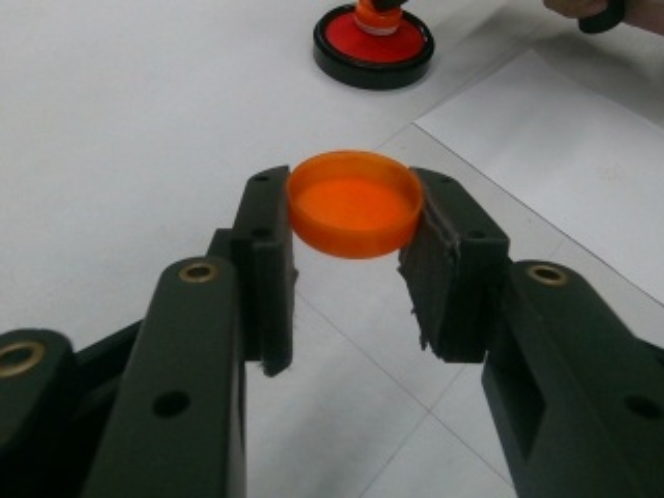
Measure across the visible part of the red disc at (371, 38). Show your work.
True span ~ 5.5 cm
Opposite edges: (326, 33), (422, 45)
Apparent span = sqrt((422 - 326)**2 + (45 - 33)**2) = 97 px
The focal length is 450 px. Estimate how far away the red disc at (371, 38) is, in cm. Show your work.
Depth = focal length * true span / apparent span = 450 * 5.5 / 97 = 25.5 cm
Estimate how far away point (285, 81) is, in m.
0.245
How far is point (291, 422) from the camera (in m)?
0.145
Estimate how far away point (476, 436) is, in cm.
14.5
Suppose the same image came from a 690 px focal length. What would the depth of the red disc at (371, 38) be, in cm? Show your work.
Depth = focal length * true span / apparent span = 690 * 5.5 / 97 = 39.1 cm
